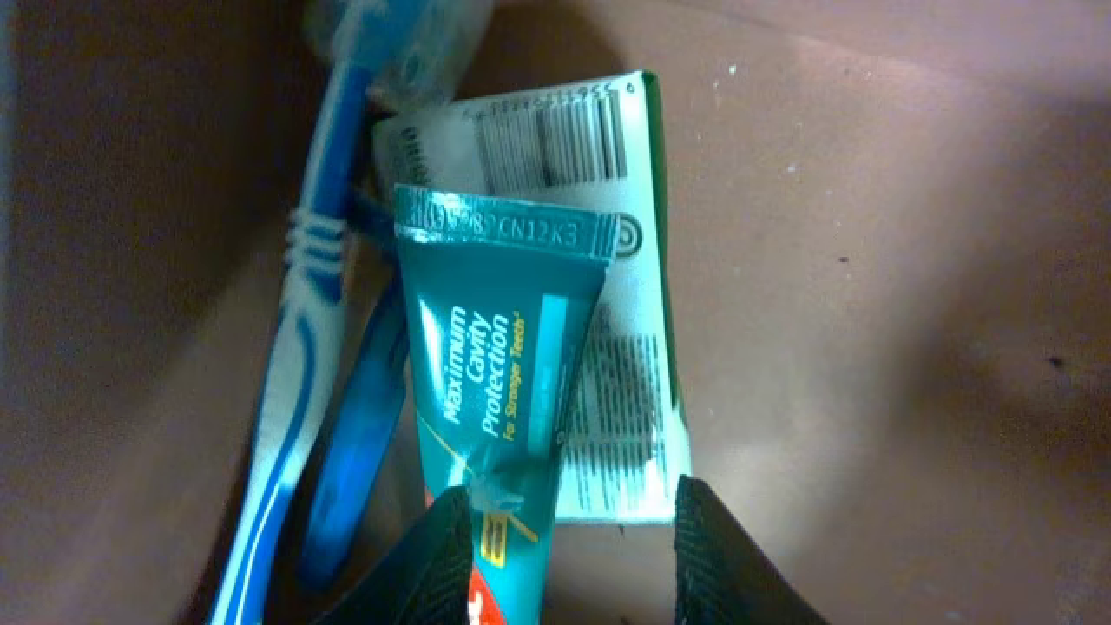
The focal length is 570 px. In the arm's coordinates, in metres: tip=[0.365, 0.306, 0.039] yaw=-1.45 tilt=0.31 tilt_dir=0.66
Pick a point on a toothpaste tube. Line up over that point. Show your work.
Toothpaste tube: at (504, 259)
Spot straight below the gripper: (553, 505)
Gap right in the picture ≈ -0.008 m
Gap up in the picture ≈ 0.043 m
Picture right, in the arm's axes = (cos(yaw), sin(yaw)) = (cos(-1.45), sin(-1.45)) = (0.121, -0.993)
Picture up, in the arm's axes = (-sin(yaw), cos(yaw)) = (0.993, 0.121)
Move = gap right × picture right + gap up × picture up = -0.008 × (0.121, -0.993) + 0.043 × (0.993, 0.121) = (0.042, 0.013) m
Goal = tip + move = (0.365, 0.306) + (0.042, 0.013) = (0.407, 0.319) m
Length of the move = √(0.042² + 0.013²) = 0.044 m
Lined up before the move (within 0.02 m)? 0.044 ≥ 0.02, so no
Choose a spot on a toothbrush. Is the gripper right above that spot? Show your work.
Toothbrush: at (375, 25)
Spot straight below the gripper: (553, 505)
Gap right in the picture ≈ -0.026 m
Gap up in the picture ≈ 0.078 m
Picture right, in the arm's axes = (cos(yaw), sin(yaw)) = (cos(-1.45), sin(-1.45)) = (0.121, -0.993)
Picture up, in the arm's axes = (-sin(yaw), cos(yaw)) = (0.993, 0.121)
Move = gap right × picture right + gap up × picture up = -0.026 × (0.121, -0.993) + 0.078 × (0.993, 0.121) = (0.074, 0.035) m
Goal = tip + move = (0.365, 0.306) + (0.074, 0.035) = (0.439, 0.341) m
Length of the move = √(0.074² + 0.035²) = 0.082 m
Lined up (within 0.02 m)? 0.082 ≥ 0.02, so no
